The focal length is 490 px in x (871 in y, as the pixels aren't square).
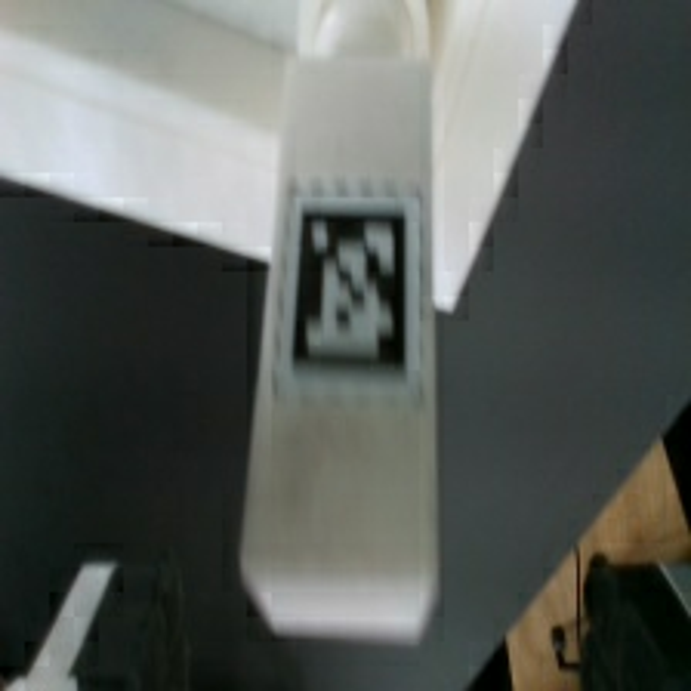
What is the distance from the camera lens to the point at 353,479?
0.077 metres

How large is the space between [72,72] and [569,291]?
182 millimetres

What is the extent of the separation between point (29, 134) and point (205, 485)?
0.151m

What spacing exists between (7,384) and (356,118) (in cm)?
20.3

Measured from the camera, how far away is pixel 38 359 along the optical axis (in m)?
0.214

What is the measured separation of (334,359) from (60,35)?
0.089 m

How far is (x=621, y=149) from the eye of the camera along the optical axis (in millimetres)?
173

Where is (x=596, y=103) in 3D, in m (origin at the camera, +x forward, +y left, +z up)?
(0.164, -0.083, 0.045)

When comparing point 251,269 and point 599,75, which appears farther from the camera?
point 251,269

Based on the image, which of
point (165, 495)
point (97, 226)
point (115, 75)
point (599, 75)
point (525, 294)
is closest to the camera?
point (115, 75)

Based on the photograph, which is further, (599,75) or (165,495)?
(165,495)

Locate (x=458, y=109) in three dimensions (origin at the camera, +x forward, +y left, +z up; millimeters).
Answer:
(132, -29, 35)

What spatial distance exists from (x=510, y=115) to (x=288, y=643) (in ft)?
0.925

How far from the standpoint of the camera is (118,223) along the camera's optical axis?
0.596 feet

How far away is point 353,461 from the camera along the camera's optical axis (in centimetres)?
7.8

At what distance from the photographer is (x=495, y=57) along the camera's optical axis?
12.5 cm

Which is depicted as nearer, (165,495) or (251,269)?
(251,269)

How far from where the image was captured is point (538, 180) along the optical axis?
178 millimetres

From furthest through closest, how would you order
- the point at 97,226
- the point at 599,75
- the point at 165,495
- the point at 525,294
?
the point at 165,495, the point at 525,294, the point at 97,226, the point at 599,75

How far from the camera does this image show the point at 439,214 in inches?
5.82

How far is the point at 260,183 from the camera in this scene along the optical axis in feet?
0.458

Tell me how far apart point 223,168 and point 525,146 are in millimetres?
103

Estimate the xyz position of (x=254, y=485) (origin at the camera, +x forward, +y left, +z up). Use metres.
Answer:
(0.077, 0.015, -0.013)
